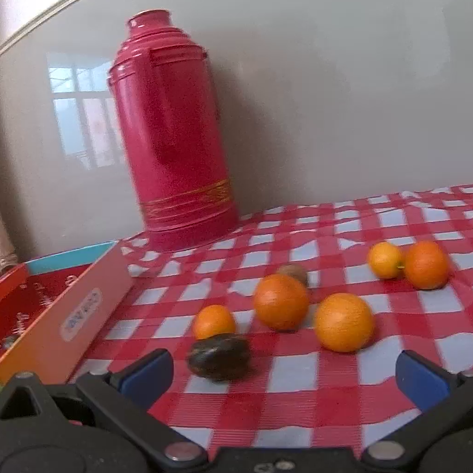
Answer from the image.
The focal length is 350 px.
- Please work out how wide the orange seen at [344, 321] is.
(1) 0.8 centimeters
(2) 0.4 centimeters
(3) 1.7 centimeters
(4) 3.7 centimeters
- 4
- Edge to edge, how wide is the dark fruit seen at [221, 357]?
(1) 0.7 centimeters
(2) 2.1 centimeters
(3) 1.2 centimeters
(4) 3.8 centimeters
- 4
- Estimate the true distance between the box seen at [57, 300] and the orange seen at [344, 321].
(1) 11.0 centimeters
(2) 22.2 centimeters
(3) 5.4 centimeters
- 2
